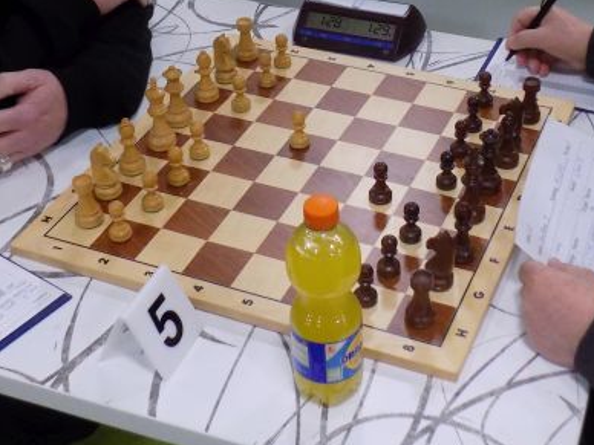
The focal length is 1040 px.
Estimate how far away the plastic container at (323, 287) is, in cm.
93.5
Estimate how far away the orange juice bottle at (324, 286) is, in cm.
93.5
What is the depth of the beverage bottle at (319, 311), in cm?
92.7
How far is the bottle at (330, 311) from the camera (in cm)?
93.5
